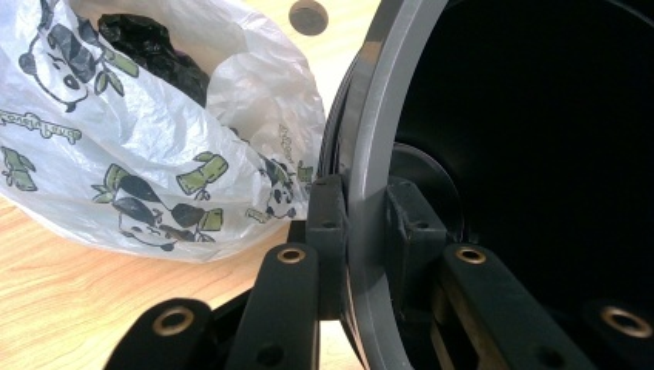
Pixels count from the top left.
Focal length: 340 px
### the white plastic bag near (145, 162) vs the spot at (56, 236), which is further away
spot at (56, 236)

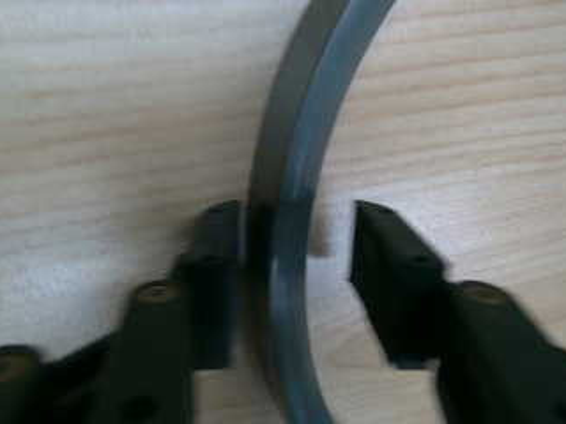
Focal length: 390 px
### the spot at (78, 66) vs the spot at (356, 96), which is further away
spot at (356, 96)

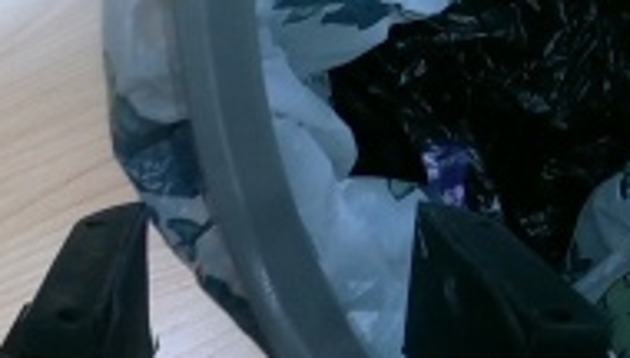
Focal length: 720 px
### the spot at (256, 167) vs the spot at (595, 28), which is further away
spot at (595, 28)

